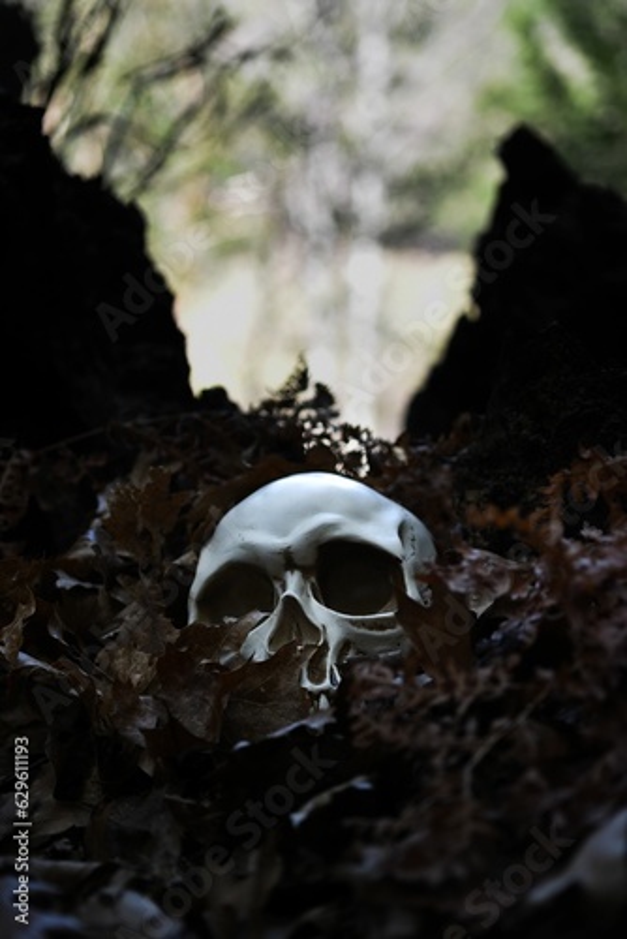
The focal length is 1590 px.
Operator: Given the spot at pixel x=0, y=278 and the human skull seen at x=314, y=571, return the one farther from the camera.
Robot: The spot at pixel x=0, y=278 is further.
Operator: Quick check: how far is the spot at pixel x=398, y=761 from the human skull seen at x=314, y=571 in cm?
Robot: ~21.0 centimeters
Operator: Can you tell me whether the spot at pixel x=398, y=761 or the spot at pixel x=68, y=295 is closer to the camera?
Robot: The spot at pixel x=398, y=761 is closer.
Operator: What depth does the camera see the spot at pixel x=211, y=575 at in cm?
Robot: It's 87.8 centimeters away.
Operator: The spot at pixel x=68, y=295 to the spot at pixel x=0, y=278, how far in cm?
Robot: The distance is about 7.2 centimeters.
